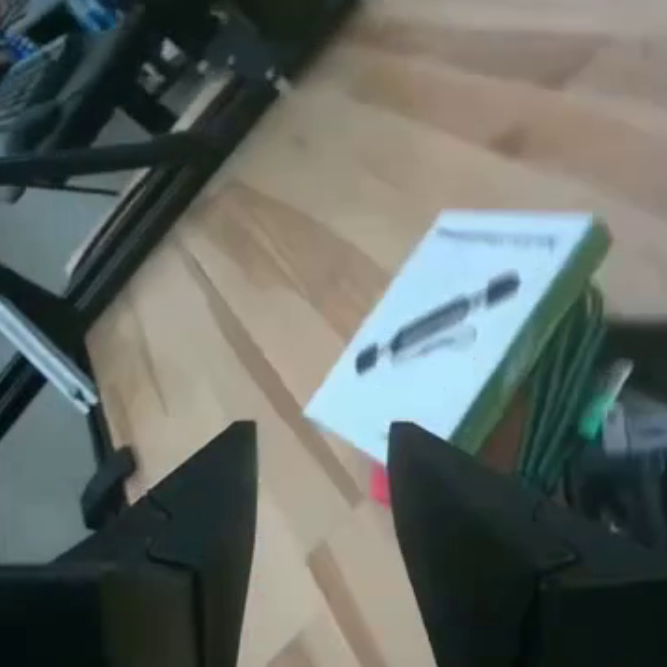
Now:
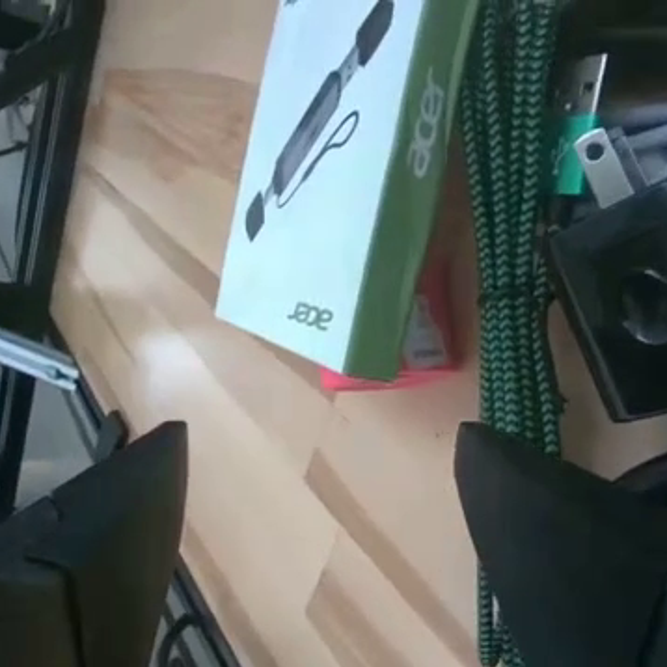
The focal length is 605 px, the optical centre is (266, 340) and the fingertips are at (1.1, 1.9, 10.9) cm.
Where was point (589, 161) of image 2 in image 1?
[607, 423]
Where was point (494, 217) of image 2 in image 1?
[537, 430]
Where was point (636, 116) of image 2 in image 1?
[638, 406]
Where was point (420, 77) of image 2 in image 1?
[525, 334]
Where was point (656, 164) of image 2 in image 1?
[642, 439]
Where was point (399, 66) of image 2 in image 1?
[514, 321]
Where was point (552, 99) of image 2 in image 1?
[594, 373]
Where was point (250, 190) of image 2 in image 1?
[366, 339]
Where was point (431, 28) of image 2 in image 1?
[542, 309]
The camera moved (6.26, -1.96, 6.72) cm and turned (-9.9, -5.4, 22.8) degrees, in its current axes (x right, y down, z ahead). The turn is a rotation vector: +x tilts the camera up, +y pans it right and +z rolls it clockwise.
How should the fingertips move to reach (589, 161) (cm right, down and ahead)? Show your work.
Match in image 1: (607, 423)
Lens distortion: small
Corrected for the turn = (607, 423) rotated by (9.9, 5.4, -22.8) degrees = (675, 162)
Shift in x = 675 - 589 = 86 px
Pixels from centre = 675 - 266 = 409 px
Depth = (focal length × move right - pixels from centre × move ahead) / shift = (605 × 6.26 - 409 × 6.72) / 86 = (3787.3 - 2748.48) / 86 = 1038.82 / 86 = 12.1 cm
Right of the camera = (x - centre x) × depth / focal length = (589 - 266) × 12.1 / 605 = 6.5 cm
Down from the camera = (y - centre y) × depth / focal length = (161 - 340) × 12.1 / 605 = -3.6 cm
From the fingertips = (right, down, depth) - fingertips = (6.5, -3.6, 12.1) - (1.1, 1.9, 10.9) = (5.4, -5.5, 1.2) cm
Is that point where the fingertips would close? no
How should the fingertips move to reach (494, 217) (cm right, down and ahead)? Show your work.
Match in image 1: (537, 430)
Lens distortion: small
Corrected for the turn = (537, 430) rotated by (9.9, 5.4, -22.8) degrees = (603, 200)
Shift in x = 603 - 494 = 109 px
Pixels from centre = 603 - 266 = 337 px
Depth = (focal length × move right - pixels from centre × move ahead) / shift = (605 × 6.26 - 337 × 6.72) / 109 = (3787.3 - 2264.64) / 109 = 1522.66 / 109 = 14.0 cm
Right of the camera = (x - centre x) × depth / focal length = (494 - 266) × 14.0 / 605 = 5.3 cm
Down from the camera = (y - centre y) × depth / focal length = (217 - 340) × 14.0 / 605 = -2.8 cm
From the fingertips = (right, down, depth) - fingertips = (5.3, -2.8, 14.0) - (1.1, 1.9, 10.9) = (4.2, -4.7, 3.1) cm
Is that point where the fingertips would close? no
